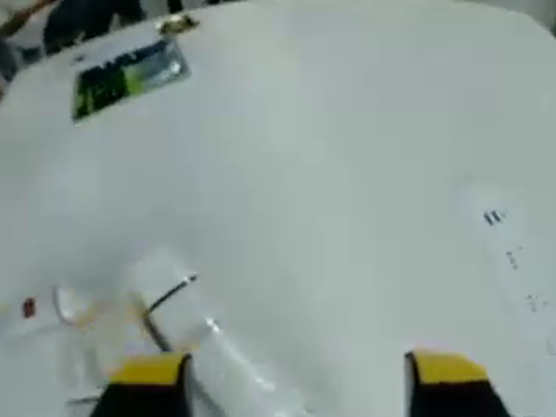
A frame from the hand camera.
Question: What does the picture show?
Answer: A gripper with yellow and black fingertips is over a white surface with clear plastic packaging, a green and dark packet, and a white strip-like item with dark marks.

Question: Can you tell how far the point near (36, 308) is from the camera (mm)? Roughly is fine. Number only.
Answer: 180

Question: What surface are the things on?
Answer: A white tabletop.

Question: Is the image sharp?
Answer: No, it is blurry and lacks fine detail.

